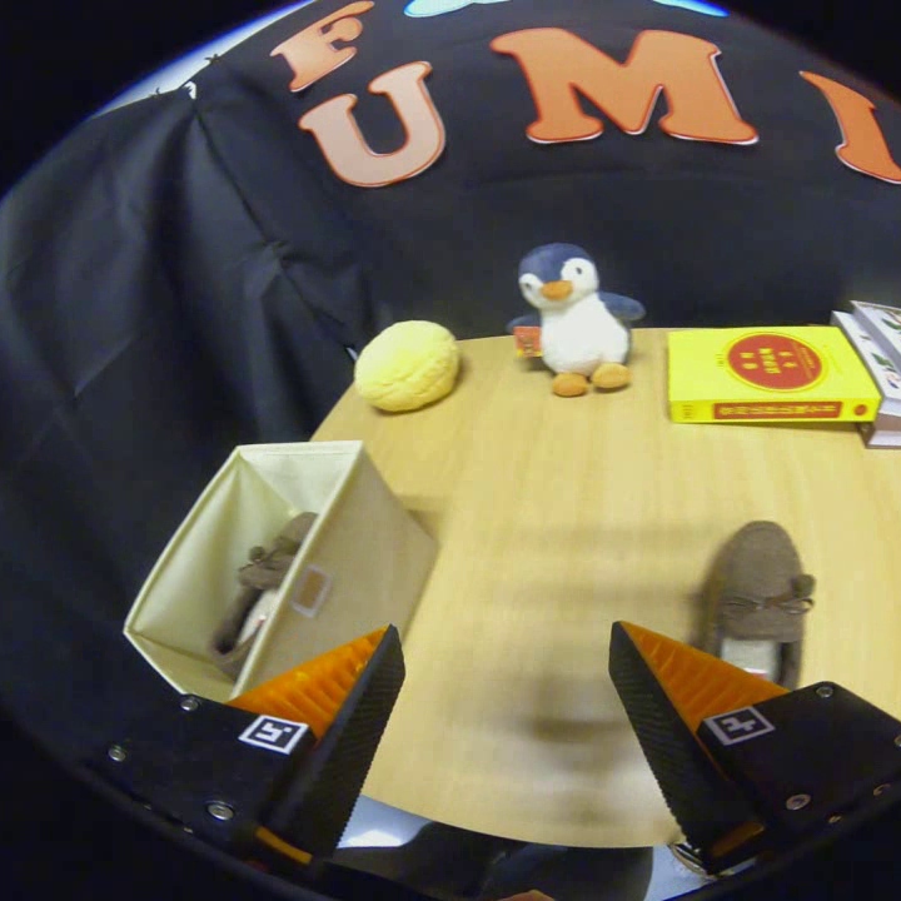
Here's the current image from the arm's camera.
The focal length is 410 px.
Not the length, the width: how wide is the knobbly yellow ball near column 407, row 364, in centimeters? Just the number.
15.6
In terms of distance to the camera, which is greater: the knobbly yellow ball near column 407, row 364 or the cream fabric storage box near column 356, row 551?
knobbly yellow ball
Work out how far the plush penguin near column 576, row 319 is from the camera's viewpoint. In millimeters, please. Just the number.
484
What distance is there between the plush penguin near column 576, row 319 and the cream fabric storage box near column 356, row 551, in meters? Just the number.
0.399
